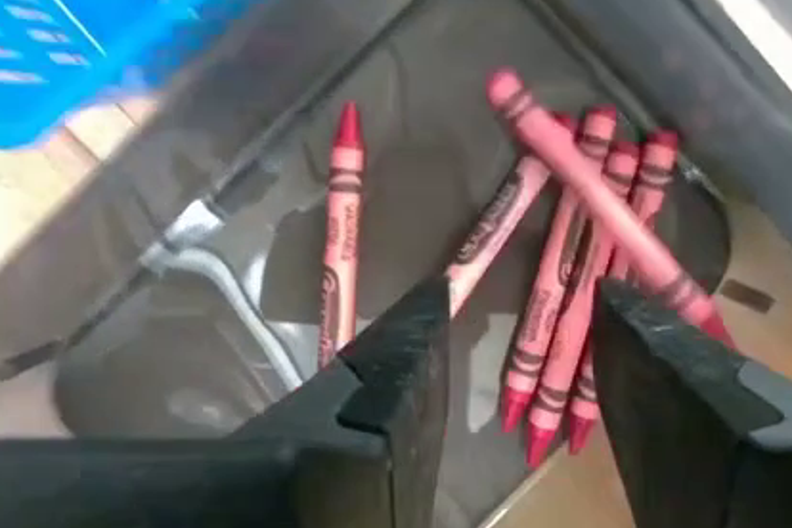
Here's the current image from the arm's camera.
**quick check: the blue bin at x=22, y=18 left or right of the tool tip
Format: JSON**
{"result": "left"}

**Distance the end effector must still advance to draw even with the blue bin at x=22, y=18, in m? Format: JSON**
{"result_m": 0.055}

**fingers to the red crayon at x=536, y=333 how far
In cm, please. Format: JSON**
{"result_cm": 6.2}

